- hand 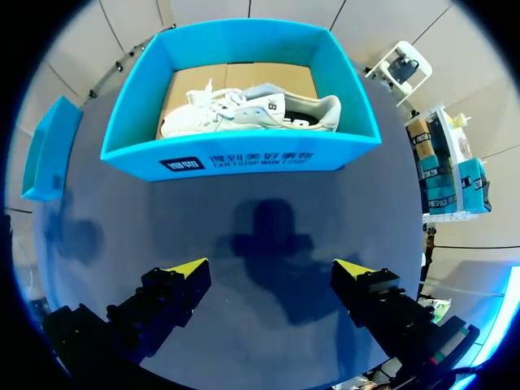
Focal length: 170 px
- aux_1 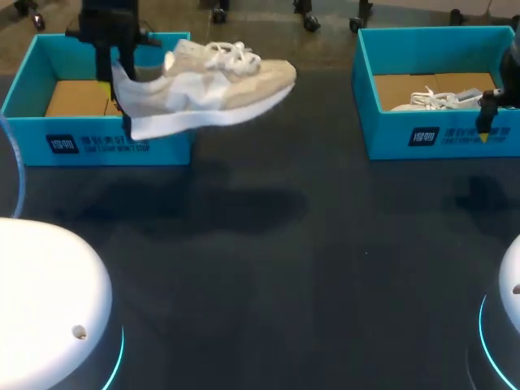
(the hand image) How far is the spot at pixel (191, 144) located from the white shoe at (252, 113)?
approx. 82 mm
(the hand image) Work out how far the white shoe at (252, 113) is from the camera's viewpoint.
approx. 190 mm
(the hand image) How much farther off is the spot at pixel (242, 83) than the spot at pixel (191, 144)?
approx. 152 mm
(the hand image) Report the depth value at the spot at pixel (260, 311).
approx. 271 mm
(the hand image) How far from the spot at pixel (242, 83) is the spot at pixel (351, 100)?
approx. 234 mm
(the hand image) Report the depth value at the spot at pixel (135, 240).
approx. 251 mm
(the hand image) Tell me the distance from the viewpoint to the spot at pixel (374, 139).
approx. 185 mm
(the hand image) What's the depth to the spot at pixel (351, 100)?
approx. 223 mm
